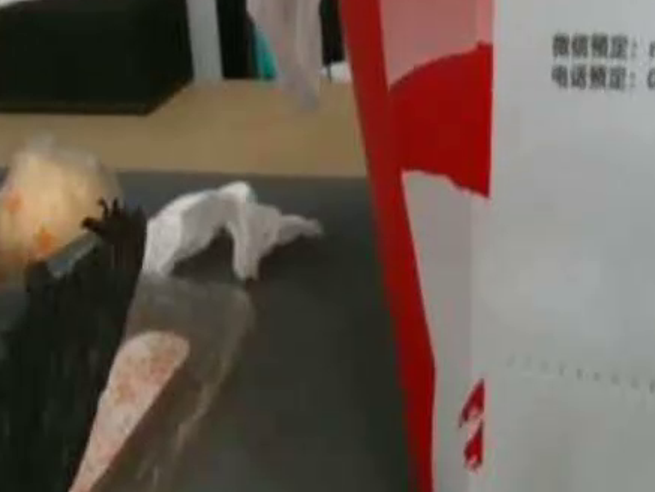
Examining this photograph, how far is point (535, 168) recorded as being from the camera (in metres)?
0.188

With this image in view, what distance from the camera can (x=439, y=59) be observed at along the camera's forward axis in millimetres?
204

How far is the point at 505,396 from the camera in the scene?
0.207 m

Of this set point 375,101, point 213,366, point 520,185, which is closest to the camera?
point 520,185

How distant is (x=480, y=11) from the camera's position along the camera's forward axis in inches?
7.43

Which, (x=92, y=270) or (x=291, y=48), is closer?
(x=92, y=270)

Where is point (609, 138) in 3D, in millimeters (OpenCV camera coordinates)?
(71, -20, 177)

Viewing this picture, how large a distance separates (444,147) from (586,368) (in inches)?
2.42

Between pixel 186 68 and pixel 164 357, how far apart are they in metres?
0.515

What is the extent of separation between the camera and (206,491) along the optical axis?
0.335m

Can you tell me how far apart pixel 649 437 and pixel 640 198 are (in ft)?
0.168

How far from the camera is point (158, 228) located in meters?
0.507

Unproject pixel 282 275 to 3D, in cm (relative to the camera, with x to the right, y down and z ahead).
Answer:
(-2.8, 1.4, 48.3)

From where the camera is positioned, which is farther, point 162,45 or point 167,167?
point 162,45

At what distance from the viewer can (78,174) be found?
505 mm

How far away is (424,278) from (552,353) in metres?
0.046

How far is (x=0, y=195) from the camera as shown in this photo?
495 mm

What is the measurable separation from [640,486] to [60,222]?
396mm

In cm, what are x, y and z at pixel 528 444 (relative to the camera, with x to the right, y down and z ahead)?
(5.8, 4.3, 20.7)

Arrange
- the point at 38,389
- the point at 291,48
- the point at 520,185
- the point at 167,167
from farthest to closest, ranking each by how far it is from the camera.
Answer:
1. the point at 167,167
2. the point at 291,48
3. the point at 520,185
4. the point at 38,389

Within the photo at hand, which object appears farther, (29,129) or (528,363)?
(29,129)

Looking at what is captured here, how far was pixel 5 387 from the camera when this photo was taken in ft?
0.287

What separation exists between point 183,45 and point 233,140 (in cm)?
20.2
